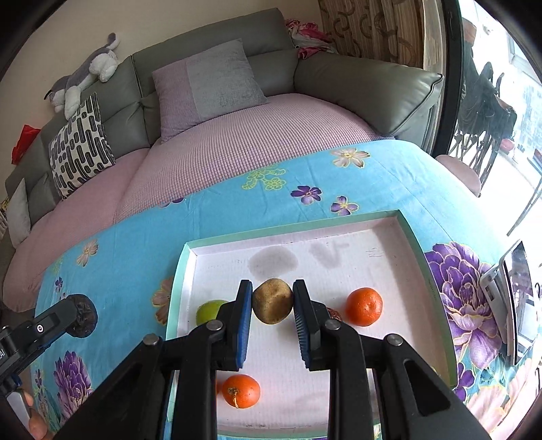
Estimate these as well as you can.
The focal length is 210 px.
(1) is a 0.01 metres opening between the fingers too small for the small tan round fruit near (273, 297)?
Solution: yes
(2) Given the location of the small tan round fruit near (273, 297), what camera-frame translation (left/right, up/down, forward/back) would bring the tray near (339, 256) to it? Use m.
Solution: 0.084 metres left / 0.006 metres down / 0.137 metres back
